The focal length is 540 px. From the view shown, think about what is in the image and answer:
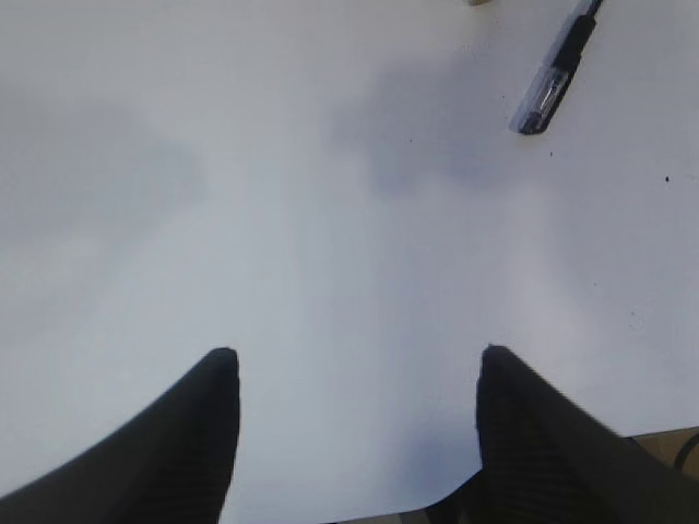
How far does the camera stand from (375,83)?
0.919 feet

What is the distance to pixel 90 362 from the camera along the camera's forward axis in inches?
10.89

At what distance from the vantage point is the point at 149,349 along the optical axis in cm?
27.9

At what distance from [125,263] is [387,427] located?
6.45 inches

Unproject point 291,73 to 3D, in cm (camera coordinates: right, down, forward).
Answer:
(-3.0, -8.7, 27.5)

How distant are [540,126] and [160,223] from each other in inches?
8.01

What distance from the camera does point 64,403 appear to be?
27.7 centimetres

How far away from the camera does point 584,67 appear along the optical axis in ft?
0.959

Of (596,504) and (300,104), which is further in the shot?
(300,104)

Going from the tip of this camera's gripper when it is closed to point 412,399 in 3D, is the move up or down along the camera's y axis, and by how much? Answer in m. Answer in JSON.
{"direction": "down", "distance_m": 0.053}

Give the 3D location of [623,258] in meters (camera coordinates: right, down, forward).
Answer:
(0.153, 0.008, 0.304)

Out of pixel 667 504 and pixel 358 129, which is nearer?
pixel 667 504

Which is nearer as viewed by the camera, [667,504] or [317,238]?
[667,504]

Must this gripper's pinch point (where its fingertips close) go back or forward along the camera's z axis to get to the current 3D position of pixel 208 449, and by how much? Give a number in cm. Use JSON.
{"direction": "back", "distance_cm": 2.3}

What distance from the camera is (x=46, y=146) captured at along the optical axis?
26.6 centimetres

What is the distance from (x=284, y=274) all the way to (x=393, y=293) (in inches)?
2.35

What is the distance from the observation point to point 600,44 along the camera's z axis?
292mm

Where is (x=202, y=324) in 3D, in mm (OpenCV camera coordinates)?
(-77, 42, 281)

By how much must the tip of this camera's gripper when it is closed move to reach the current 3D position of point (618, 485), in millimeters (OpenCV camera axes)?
(32, -1, -51)

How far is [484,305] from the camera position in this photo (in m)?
0.296

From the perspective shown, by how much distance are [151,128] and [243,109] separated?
0.046 metres

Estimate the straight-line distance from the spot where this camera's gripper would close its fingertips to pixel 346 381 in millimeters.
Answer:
176

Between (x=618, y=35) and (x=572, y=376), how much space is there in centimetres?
18.9

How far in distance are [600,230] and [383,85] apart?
14.4 cm

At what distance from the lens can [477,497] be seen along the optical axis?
1.002 ft
